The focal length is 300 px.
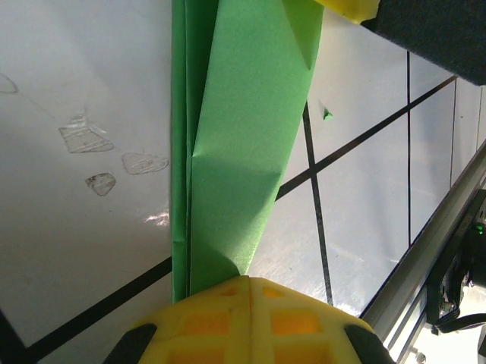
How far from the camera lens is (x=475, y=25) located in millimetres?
66

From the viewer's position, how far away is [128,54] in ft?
0.209

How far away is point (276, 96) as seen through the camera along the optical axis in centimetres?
8.8

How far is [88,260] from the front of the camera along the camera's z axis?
0.209 feet

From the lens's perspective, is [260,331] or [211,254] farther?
[211,254]

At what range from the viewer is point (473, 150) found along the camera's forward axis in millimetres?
321

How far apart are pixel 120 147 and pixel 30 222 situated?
0.073 ft

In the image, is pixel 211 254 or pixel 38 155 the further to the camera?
pixel 211 254

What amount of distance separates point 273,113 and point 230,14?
2.9 cm

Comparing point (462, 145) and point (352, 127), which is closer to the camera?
point (352, 127)

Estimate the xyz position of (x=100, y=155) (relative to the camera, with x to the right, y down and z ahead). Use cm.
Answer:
(-3.0, -0.6, 6.3)

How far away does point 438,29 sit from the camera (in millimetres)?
68

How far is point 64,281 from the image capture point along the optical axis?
61mm

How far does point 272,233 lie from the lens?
0.105m

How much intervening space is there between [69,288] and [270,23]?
0.081 m

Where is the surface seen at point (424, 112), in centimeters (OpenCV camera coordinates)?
(12.1, -4.7, 19.6)

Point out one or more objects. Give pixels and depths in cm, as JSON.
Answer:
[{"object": "paper", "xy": [236, 152], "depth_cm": 8.3}]

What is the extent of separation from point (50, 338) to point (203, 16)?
80mm
